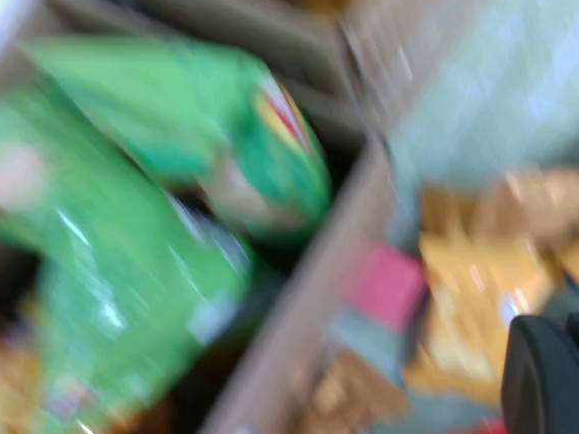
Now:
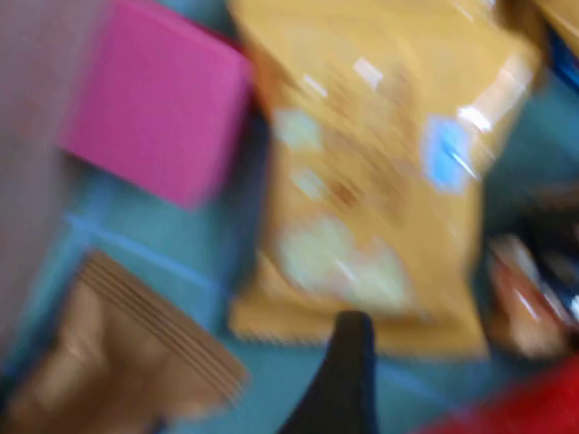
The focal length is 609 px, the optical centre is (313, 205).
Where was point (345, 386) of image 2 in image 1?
on the gripper
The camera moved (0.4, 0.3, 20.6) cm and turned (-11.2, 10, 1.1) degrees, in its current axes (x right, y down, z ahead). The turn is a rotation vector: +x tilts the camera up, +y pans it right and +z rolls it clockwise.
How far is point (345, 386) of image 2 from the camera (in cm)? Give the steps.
Same point in image 1: it moves with the camera, so can't triangulate
Depth: about 8.3 cm
